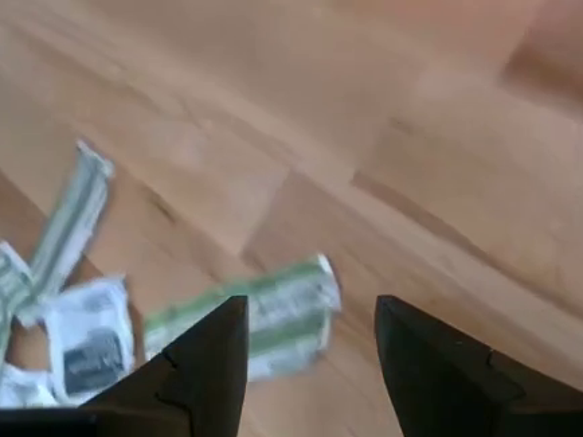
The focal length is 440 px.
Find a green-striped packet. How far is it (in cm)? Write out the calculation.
Pixel: (70, 225)
Endpoints: (31, 325), (98, 155)
Apparent size = √((98 - 31)² + (325 - 155)²) = 183 px
Real size ≈ 8.8 cm
Depth = focal length · real size / apparent size = 440 · 8.8 / 183 = 21.2 cm
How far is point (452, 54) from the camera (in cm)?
13.6
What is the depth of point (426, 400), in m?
0.08
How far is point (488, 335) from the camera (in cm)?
12.2
